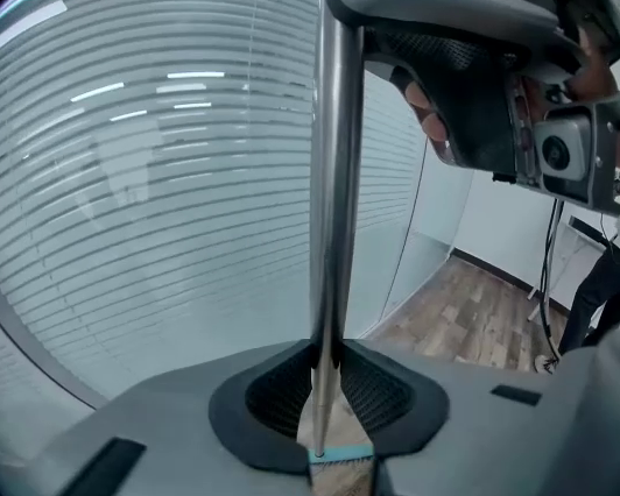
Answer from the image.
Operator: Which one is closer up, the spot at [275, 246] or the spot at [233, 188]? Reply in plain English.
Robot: When the spot at [275, 246] and the spot at [233, 188] are compared by distance to the camera, the closer is the spot at [233, 188].
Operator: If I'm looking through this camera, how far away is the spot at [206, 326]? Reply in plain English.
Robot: The spot at [206, 326] appears at a camera distance of 33.1 cm.
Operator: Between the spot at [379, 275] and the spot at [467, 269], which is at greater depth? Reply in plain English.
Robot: Between the spot at [379, 275] and the spot at [467, 269], the more distant from the lens is the spot at [467, 269].
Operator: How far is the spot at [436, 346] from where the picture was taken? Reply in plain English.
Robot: The z-distance from the camera to the spot at [436, 346] is 74.1 cm.
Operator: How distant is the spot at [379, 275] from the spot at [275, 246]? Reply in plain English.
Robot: The real-world distance between the spot at [275, 246] and the spot at [379, 275] is approximately 48.0 cm.
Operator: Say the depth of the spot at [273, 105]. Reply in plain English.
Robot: From where the picture was taken, the spot at [273, 105] is about 23.3 cm away.
